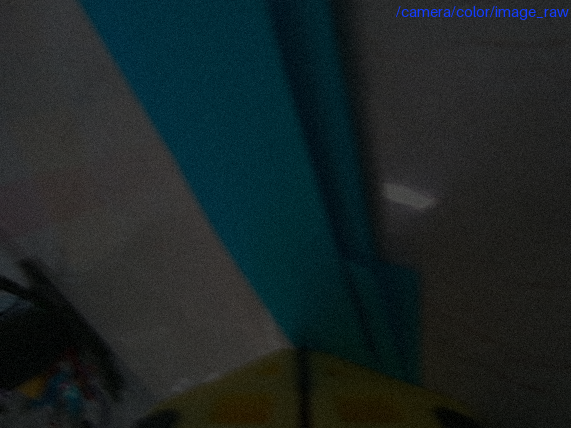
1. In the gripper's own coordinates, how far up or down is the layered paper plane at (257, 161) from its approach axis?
up: 5.4 cm
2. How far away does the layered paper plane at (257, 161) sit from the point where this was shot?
about 6.6 cm
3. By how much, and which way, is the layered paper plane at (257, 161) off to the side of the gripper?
left: 0.9 cm
